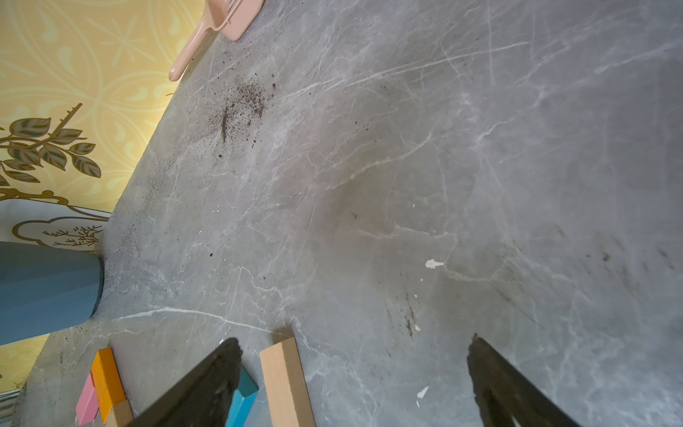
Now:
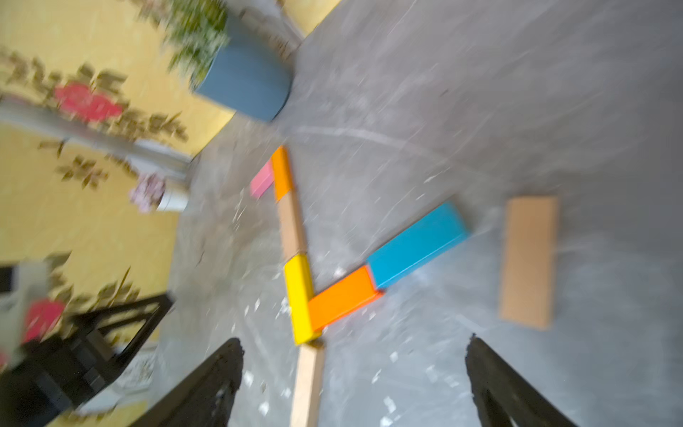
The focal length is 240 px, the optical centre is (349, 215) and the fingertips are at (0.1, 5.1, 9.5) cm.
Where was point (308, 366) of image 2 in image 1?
out of view
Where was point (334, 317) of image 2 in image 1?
out of view
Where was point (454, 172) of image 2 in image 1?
[233, 328]
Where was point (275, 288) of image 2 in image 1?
out of view
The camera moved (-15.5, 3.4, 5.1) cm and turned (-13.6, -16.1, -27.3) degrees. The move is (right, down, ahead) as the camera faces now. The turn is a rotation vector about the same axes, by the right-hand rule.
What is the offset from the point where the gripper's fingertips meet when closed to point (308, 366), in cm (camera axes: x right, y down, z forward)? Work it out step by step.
Same point in image 1: out of view, so can't triangulate
Estimated depth ≈ 24.7 cm
Right of the camera ≈ -4.2 cm
Down from the camera ≈ 14.5 cm
Offset = (right, down, depth) - fingertips = (-4.2, 14.5, 24.7) - (0.1, 5.1, 9.5) = (-4.3, 9.4, 15.2) cm
Between the fingers? no
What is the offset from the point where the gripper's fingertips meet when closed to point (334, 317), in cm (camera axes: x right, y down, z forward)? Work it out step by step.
Same point in image 1: out of view, so can't triangulate
Estimated depth ≈ 24.0 cm
Right of the camera ≈ -1.5 cm
Down from the camera ≈ 9.5 cm
Offset = (right, down, depth) - fingertips = (-1.5, 9.5, 24.0) - (0.1, 5.1, 9.5) = (-1.6, 4.4, 14.5) cm
Between the fingers? no
